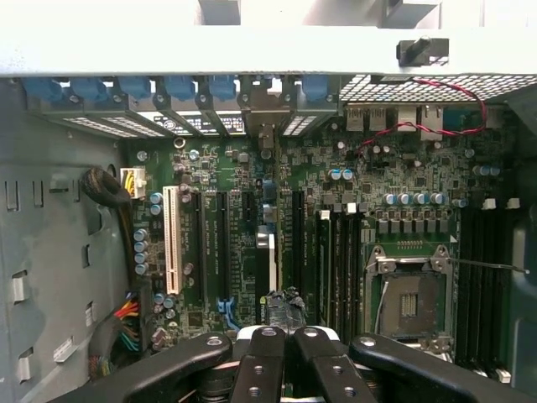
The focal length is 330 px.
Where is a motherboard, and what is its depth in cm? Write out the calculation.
Location: (321, 216)
Opposite edges: (135, 231), (460, 234)
Size in pixels = √((460 - 135)² + (234 - 231)²) = 325 px
Actual size ≈ 27.2 cm
Depth = focal length × actual size / size in pixels = 330 × 27.2 / 325 = 27.6 cm
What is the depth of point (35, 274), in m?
0.164
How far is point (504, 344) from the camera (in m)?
0.287
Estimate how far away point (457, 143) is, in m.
0.274
